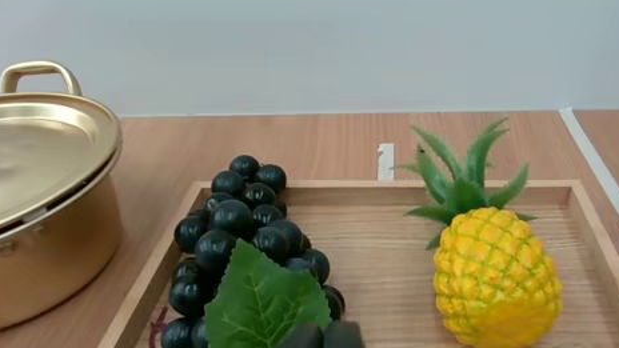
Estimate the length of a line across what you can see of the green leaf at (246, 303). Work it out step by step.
Real size ≈ 4.7 cm
Endpoints: (206, 327), (306, 270)
Size in pixels = √((306 − 206)² + (327 − 270)²) = 115 px
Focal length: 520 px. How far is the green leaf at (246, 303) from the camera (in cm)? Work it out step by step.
Distance from the camera = focal length × real size / size in pixels = 520 × 4.7 / 115 = 21.3 cm
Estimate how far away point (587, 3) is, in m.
0.42
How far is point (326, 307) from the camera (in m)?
0.23
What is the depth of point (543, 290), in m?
0.22
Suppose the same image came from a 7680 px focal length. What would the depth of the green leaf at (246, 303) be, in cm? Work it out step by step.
Distance from the camera = focal length × real size / size in pixels = 7680 × 4.7 / 115 = 313.9 cm
